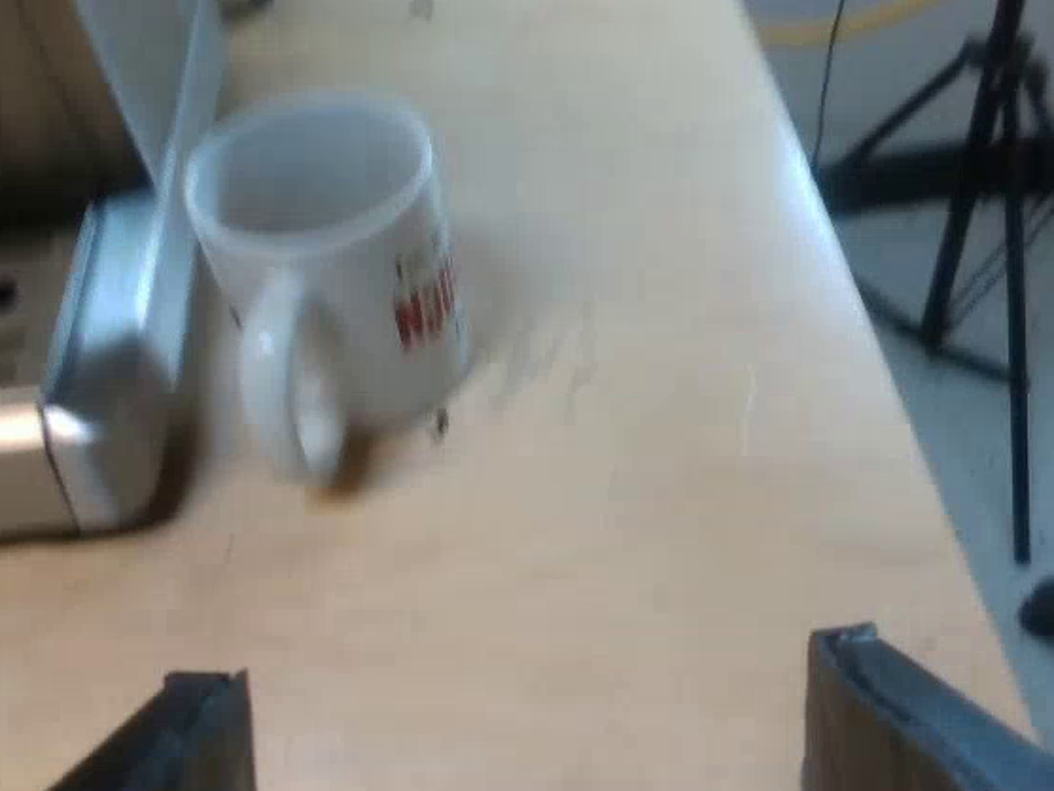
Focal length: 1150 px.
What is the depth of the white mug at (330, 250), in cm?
40.4
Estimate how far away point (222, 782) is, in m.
0.104
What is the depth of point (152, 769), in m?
0.091
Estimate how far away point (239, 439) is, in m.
0.436
